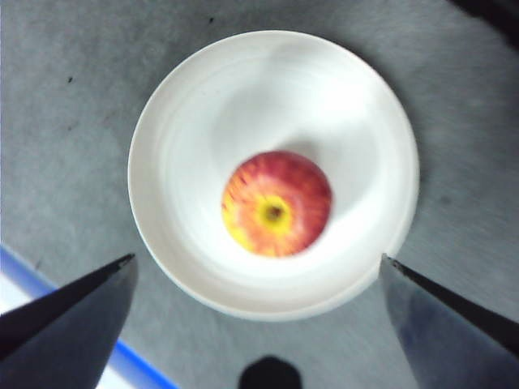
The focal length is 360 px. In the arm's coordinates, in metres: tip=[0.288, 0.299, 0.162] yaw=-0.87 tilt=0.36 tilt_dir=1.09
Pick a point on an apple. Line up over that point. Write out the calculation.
Apple: at (276, 198)
Spot straight below the gripper: (284, 231)
Offset right in the picture ~ -0.004 m
Offset up in the picture ~ 0.020 m
Picture right, in the arm's axes = (cos(yaw), sin(yaw)) = (cos(-0.87), sin(-0.87)) = (0.645, -0.764)
Picture up, in the arm's axes = (-sin(yaw), cos(yaw)) = (0.764, 0.645)
Move = offset right * picture right + offset up * picture up = -0.004 * (0.645, -0.764) + 0.020 * (0.764, 0.645) = (0.013, 0.016) m
Target = tip + move = (0.288, 0.299) + (0.013, 0.016) = (0.301, 0.315) m
Length of the move = sqrt(0.013**2 + 0.016**2) = 0.021 m
Lined up already (within 0.02 m)? 0.021 >= 0.02, so no
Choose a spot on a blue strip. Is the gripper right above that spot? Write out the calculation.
Blue strip: at (138, 372)
Spot straight below the gripper: (284, 231)
Offset right in the picture ~ -0.128 m
Offset up in the picture ~ -0.135 m
Picture right, in the arm's axes = (cos(yaw), sin(yaw)) = (cos(-0.87), sin(-0.87)) = (0.645, -0.764)
Picture up, in the arm's axes = (-sin(yaw), cos(yaw)) = (0.764, 0.645)
Move = offset right * picture right + offset up * picture up = -0.128 * (0.645, -0.764) + (-0.135) * (0.764, 0.645) = (-0.186, 0.011) m
Target = tip + move = (0.288, 0.299) + (-0.186, 0.011) = (0.102, 0.310) m
Length of the move = sqrt((-0.186)**2 + 0.011**2) = 0.186 m
Lined up (within 0.02 m)? 0.186 >= 0.02, so no
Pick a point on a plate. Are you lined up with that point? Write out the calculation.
Plate: at (256, 92)
Spot straight below the gripper: (284, 231)
Offset right in the picture ~ -0.026 m
Offset up in the picture ~ 0.094 m
Picture right, in the arm's axes = (cos(yaw), sin(yaw)) = (cos(-0.87), sin(-0.87)) = (0.645, -0.764)
Picture up, in the arm's axes = (-sin(yaw), cos(yaw)) = (0.764, 0.645)
Move = offset right * picture right + offset up * picture up = -0.026 * (0.645, -0.764) + 0.094 * (0.764, 0.645) = (0.055, 0.080) m
Target = tip + move = (0.288, 0.299) + (0.055, 0.080) = (0.343, 0.379) m
Length of the move = sqrt(0.055**2 + 0.080**2) = 0.097 m
Lined up (within 0.02 m)? 0.097 >= 0.02, so no
